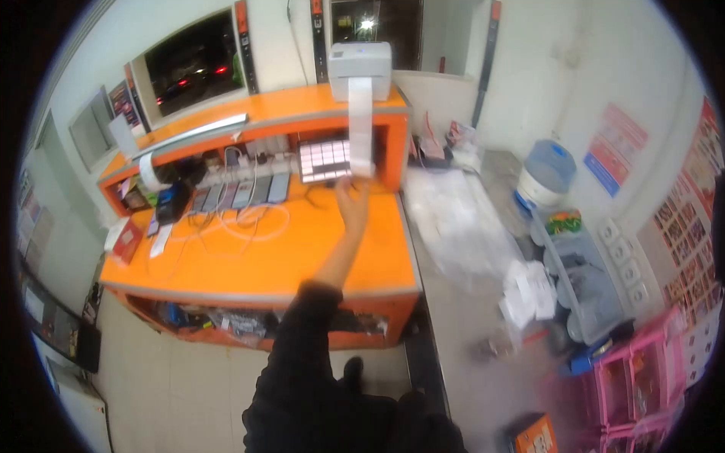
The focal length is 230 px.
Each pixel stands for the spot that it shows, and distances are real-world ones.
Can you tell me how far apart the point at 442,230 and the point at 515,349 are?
16.68 inches

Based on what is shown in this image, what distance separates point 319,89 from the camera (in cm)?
79.9

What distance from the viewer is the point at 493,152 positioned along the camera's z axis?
0.912 meters

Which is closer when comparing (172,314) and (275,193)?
(275,193)

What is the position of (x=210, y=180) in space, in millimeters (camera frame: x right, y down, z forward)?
(-692, -206, 880)

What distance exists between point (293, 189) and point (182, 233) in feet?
1.626

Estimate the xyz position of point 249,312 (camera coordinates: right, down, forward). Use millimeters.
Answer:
(-644, 482, 1143)

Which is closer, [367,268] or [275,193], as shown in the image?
[367,268]

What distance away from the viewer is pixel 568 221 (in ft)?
1.905

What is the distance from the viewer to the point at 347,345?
1.170 m

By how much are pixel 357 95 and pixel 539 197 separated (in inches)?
29.06

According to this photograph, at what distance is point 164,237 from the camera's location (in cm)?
70.6

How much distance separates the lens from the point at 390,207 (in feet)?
2.526

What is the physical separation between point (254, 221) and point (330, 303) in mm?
507

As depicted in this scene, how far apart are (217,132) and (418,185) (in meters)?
0.711

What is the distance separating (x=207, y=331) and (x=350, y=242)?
1.395m

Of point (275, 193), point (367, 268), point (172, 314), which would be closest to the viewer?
point (367, 268)

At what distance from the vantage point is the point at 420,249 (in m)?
0.671

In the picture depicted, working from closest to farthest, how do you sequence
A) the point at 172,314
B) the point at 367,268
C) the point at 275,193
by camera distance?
the point at 367,268 < the point at 275,193 < the point at 172,314

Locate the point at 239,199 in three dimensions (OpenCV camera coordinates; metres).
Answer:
(-0.478, -0.105, 0.813)

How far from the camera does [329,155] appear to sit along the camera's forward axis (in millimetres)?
793

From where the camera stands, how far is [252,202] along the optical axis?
0.798m
